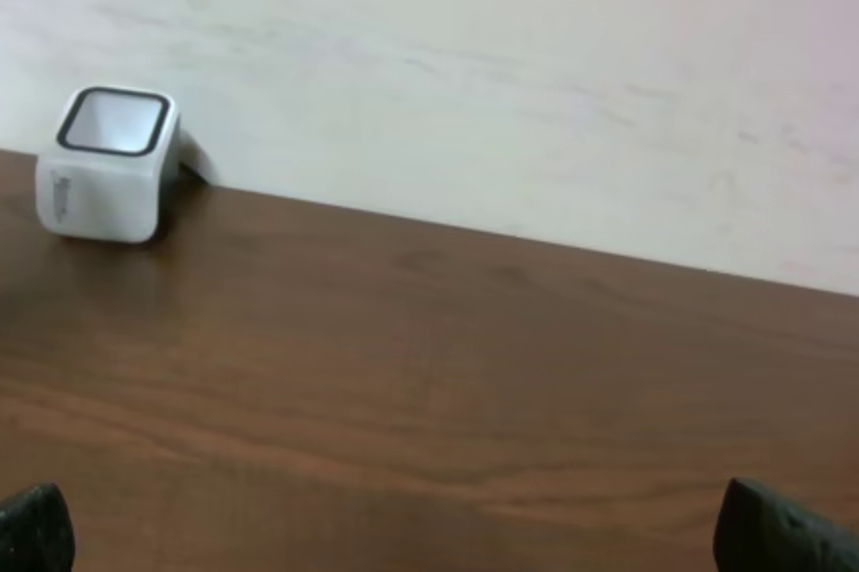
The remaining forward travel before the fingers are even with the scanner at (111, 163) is 39.0 cm.
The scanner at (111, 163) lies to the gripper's left.
